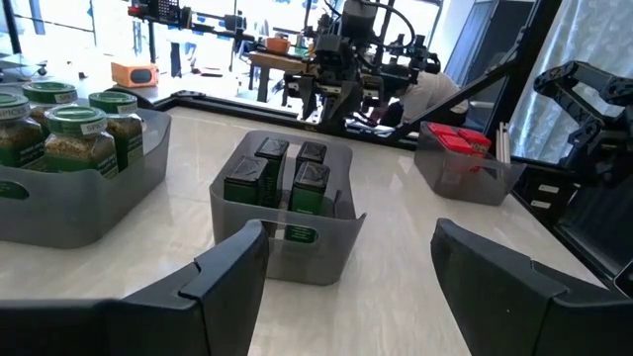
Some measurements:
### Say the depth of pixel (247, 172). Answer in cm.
33.8 cm

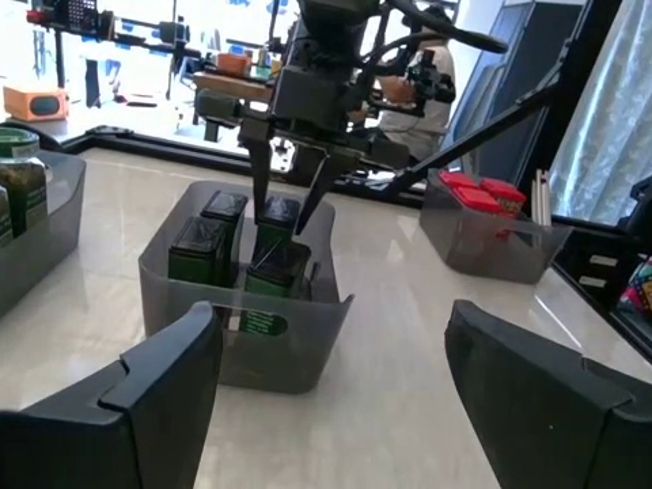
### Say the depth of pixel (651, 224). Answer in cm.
112.5 cm

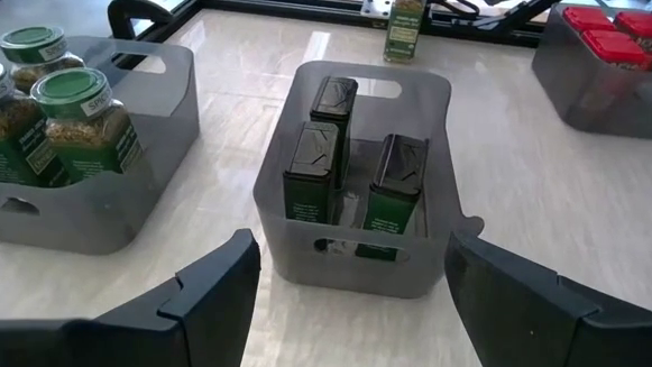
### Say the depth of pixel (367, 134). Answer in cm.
38.5 cm

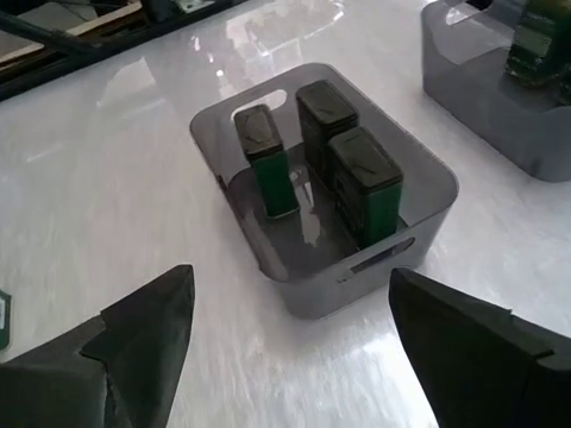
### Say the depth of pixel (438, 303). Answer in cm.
8.5 cm

